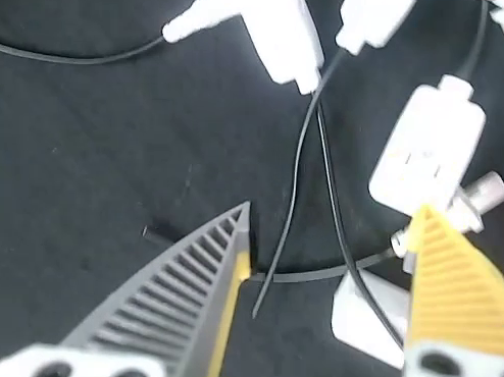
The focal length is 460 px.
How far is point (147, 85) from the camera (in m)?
0.211
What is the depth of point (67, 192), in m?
0.232
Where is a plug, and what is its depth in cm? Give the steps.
Location: (431, 145)
Opposite edges: (401, 211), (461, 79)
Size in the image = √((461 − 401)² + (211 − 79)²) = 145 px
Real size ≈ 5.6 cm
Depth = focal length × real size ÷ size in the image = 460 × 5.6 ÷ 145 = 17.8 cm
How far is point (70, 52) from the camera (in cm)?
21.4
